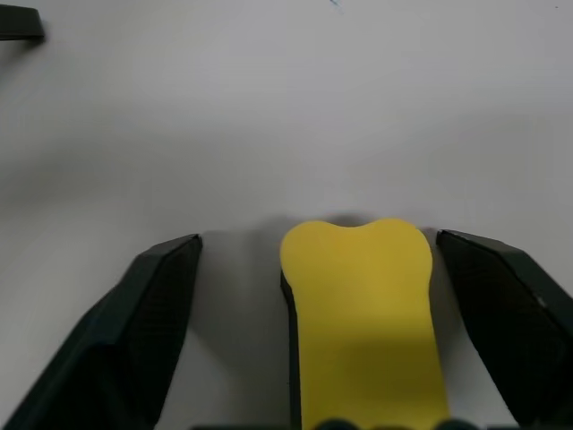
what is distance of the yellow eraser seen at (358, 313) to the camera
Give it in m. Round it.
0.08 m
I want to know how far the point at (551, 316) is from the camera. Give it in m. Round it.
0.06 m
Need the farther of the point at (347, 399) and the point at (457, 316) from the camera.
The point at (457, 316)
